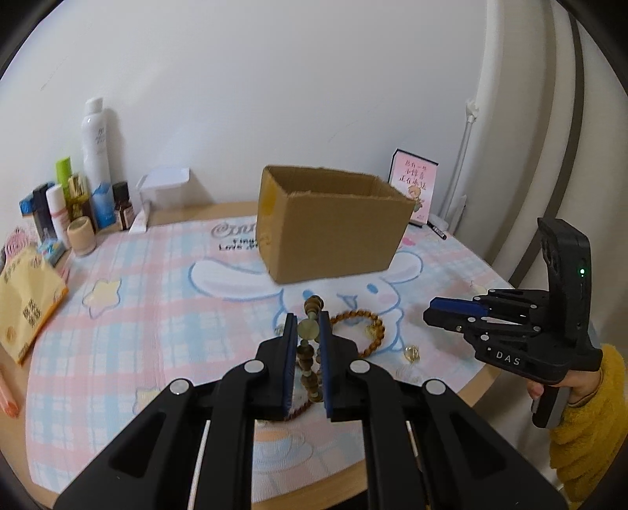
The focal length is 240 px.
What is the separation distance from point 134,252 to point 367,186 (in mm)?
369

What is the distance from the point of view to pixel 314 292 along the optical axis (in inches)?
11.50

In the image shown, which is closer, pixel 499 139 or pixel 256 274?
pixel 256 274

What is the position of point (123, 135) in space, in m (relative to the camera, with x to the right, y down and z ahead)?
(-0.342, -0.233, 0.293)

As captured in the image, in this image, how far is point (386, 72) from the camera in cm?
41.7

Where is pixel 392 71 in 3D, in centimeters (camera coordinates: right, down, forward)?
(19.8, -46.1, 42.0)

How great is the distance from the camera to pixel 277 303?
269 millimetres

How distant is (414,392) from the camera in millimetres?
65

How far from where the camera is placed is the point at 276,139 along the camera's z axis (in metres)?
0.439

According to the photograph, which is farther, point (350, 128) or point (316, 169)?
point (350, 128)

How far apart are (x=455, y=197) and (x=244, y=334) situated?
0.800 meters

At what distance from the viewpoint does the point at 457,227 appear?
2.163 feet

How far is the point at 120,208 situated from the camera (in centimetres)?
30.7

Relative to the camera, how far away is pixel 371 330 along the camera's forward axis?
24.5 cm

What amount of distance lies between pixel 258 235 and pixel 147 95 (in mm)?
339

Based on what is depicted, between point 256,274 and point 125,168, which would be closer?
point 256,274

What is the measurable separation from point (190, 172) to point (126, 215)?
0.495ft
